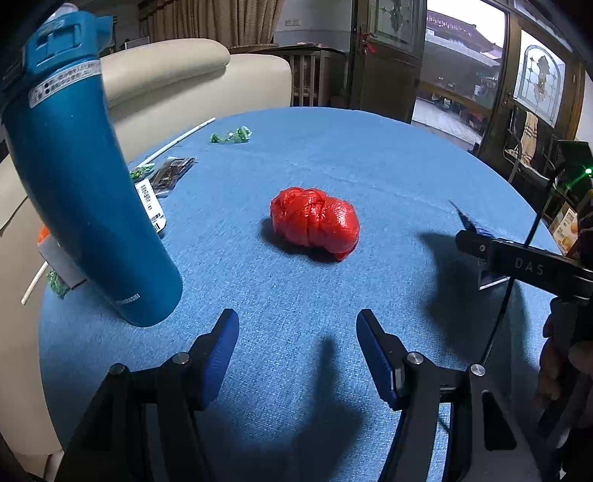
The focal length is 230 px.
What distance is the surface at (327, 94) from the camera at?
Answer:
172.0 cm.
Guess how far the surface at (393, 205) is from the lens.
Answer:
24.6 cm.
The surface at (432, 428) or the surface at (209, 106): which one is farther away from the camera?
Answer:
The surface at (209, 106).
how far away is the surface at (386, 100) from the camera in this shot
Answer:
163.8 cm.
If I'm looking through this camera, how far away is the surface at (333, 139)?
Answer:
38.2 cm.
